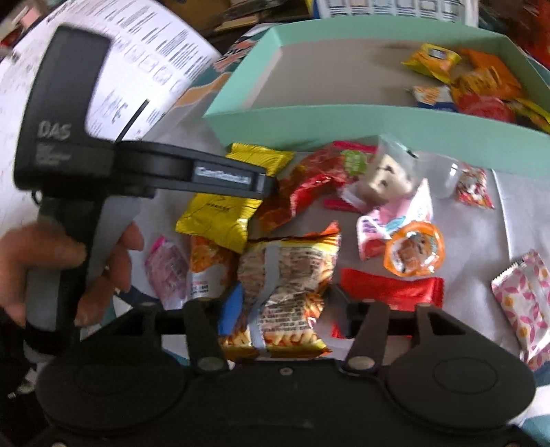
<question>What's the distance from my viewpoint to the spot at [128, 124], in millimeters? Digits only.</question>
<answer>364</answer>
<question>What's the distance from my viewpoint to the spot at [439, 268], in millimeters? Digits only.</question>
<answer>160</answer>
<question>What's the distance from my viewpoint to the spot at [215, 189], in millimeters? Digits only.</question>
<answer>123</answer>
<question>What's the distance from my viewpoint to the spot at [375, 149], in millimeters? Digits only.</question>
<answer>209</answer>
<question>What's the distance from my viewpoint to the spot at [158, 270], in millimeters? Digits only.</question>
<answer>222</answer>
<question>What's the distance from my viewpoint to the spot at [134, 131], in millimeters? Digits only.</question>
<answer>375</answer>
